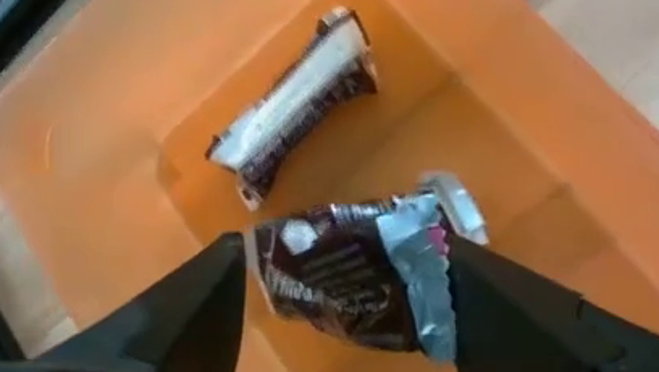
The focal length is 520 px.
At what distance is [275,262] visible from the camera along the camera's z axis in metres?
0.151

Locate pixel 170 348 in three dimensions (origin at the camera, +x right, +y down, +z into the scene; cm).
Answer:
(-1.9, 1.9, 6.1)

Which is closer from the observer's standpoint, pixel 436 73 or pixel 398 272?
pixel 398 272

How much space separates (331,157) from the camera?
0.594 ft

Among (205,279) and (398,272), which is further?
(398,272)

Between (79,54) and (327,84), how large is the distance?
7.3 centimetres

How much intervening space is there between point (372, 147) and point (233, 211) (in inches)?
2.16

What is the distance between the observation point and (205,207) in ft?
0.627

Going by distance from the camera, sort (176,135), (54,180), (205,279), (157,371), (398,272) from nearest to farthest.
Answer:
(157,371) → (205,279) → (398,272) → (54,180) → (176,135)

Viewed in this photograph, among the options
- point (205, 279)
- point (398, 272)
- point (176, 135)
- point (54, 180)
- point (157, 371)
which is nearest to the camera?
point (157, 371)

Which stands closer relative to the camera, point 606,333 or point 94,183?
point 606,333

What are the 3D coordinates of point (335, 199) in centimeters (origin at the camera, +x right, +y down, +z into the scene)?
(0.2, 0.5, 18.0)

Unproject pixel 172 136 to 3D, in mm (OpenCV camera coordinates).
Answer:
(-60, -19, 196)

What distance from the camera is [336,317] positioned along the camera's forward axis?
145mm

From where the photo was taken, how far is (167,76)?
19.4 centimetres

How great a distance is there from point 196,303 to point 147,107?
0.462ft

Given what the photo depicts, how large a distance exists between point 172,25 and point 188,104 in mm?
31

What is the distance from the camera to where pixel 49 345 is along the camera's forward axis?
0.207 m

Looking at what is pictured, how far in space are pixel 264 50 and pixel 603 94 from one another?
11.2 cm

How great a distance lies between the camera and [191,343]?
68 millimetres

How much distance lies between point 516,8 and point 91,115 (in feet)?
0.518

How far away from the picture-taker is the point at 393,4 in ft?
0.585

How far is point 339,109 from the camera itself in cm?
18.1
